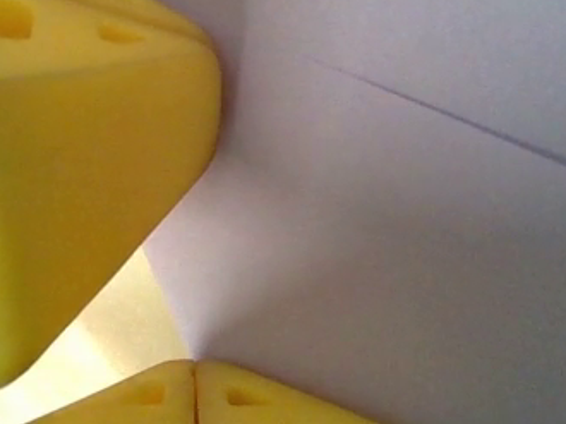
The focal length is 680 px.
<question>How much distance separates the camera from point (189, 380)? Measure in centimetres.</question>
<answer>It's about 8.6 cm away.</answer>
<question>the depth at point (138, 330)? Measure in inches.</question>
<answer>It's about 4.0 in away.</answer>
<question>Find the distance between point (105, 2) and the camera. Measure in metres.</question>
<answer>It's about 0.072 m away.</answer>
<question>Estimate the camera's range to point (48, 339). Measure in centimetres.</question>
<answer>About 6.6 cm.</answer>
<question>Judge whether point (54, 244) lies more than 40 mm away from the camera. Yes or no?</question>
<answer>Yes.</answer>
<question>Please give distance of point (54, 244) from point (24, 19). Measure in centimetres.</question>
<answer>It's about 2.2 cm.</answer>
